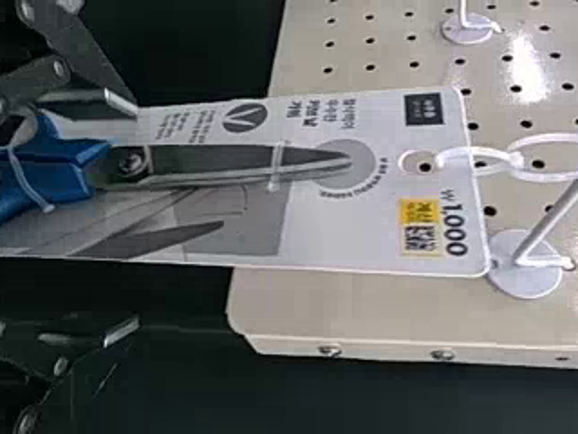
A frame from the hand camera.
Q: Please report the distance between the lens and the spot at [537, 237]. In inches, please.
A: 5.8in
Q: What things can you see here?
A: Scissors, packaging card, pegboard, white hooks, gripper fingers
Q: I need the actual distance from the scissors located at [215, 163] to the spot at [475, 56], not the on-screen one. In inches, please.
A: 8.2in
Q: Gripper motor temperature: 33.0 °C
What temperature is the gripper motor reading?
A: The gripper motor is reading 33.0 °C.
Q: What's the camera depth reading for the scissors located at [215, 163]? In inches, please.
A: 4.9in
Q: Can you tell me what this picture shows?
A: A robot's gripper is near a pair of blue-handled scissors on a printed card, which hangs by a white hook beside a cream pegboard.
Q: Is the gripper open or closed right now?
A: Open
